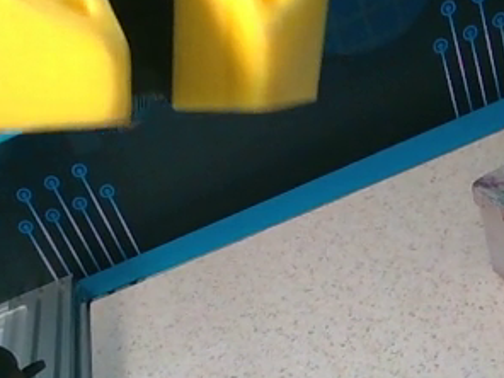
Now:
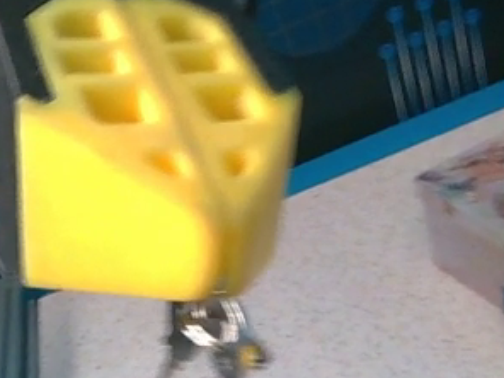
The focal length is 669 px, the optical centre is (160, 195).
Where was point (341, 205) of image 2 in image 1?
[394, 207]
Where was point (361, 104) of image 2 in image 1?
[414, 101]
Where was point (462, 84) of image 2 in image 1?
out of view
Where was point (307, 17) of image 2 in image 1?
[356, 15]
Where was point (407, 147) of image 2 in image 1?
[462, 145]
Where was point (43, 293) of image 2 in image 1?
[94, 297]
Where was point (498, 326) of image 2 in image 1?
out of view
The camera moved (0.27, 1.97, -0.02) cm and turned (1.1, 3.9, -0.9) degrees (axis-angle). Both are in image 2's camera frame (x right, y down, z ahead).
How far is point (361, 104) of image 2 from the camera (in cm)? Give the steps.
In image 1: (414, 101)
Lens distortion: small
With the camera's turn undone = (414, 101) rotated by (-1.1, -3.9, 0.9) degrees = (364, 120)
Parallax in y = 120 − 104 = 16 px
Pixels from centre = 120 − 195 = -75 px
Depth = (focal length × move down − pixels from centre × move ahead) / parallax = (669 × 1.97 − (-75) × (-0.02)) / 16 = (1317.93 − 1.5) / 16 = 1316.43 / 16 = 82.3 cm
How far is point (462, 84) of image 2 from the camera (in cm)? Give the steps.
In image 1: out of view, so can't triangulate
Estimated depth ≈ 84.0 cm
